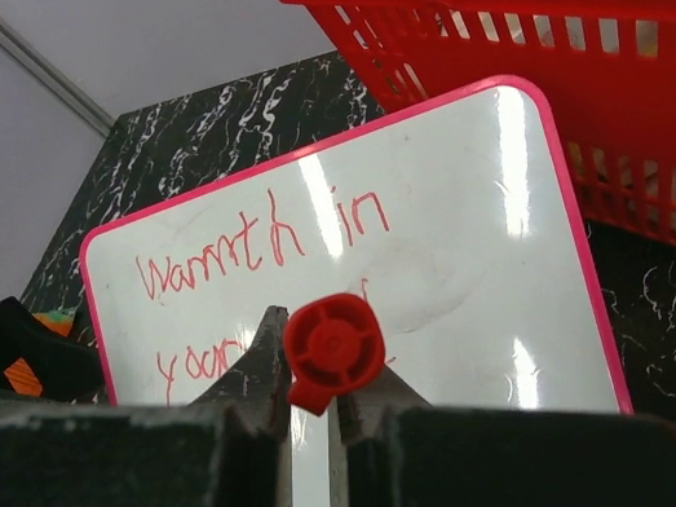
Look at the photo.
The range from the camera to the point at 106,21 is 29in.
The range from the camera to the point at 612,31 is 9in.
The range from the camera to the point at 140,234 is 14in.
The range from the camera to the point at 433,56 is 13in.
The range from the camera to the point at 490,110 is 10in.
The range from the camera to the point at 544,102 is 10in.
